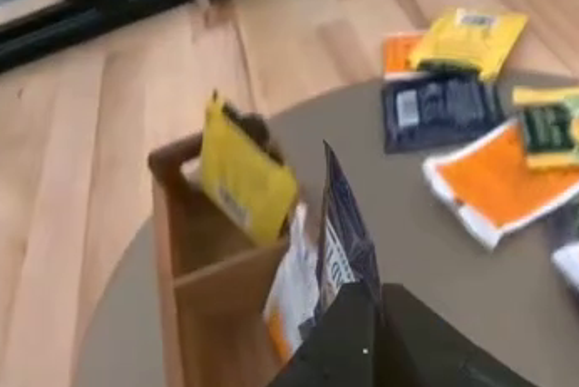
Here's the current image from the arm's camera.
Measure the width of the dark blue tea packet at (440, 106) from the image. 7.3 cm.
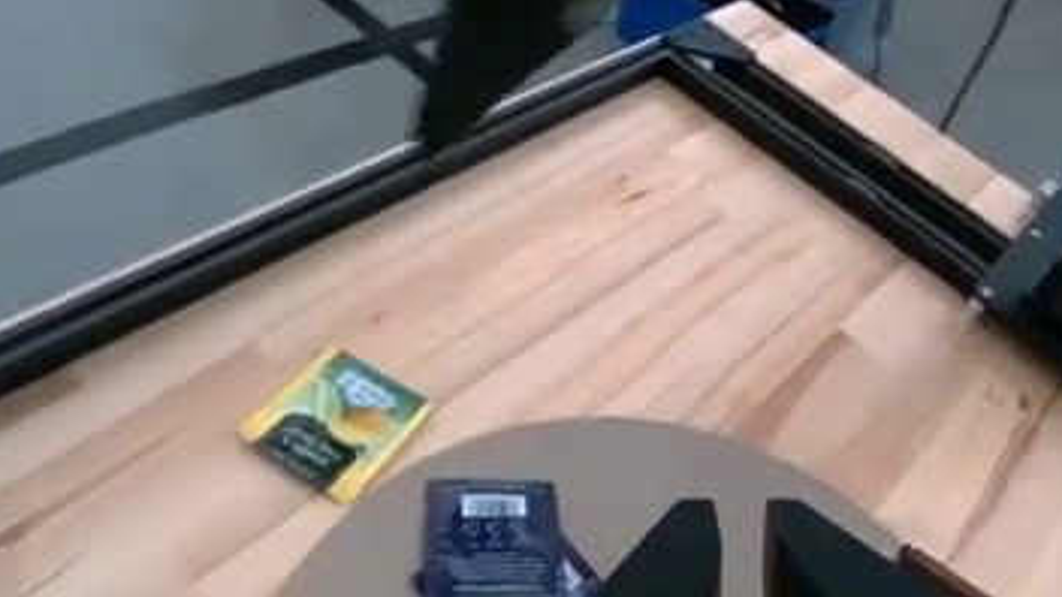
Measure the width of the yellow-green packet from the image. 6.4 cm.
